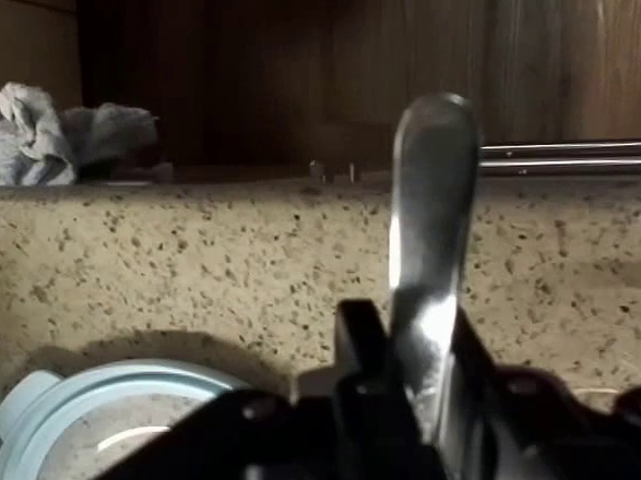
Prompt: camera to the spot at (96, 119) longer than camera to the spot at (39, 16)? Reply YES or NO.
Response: NO.

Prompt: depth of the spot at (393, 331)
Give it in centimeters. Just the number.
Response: 14.5

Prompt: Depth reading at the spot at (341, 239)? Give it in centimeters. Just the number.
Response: 33.1

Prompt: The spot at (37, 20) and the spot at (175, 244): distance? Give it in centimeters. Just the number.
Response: 81.1

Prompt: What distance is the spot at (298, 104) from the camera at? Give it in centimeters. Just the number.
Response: 120.9

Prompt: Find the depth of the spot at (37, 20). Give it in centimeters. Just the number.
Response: 103.9

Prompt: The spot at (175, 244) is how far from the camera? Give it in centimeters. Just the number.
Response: 34.6

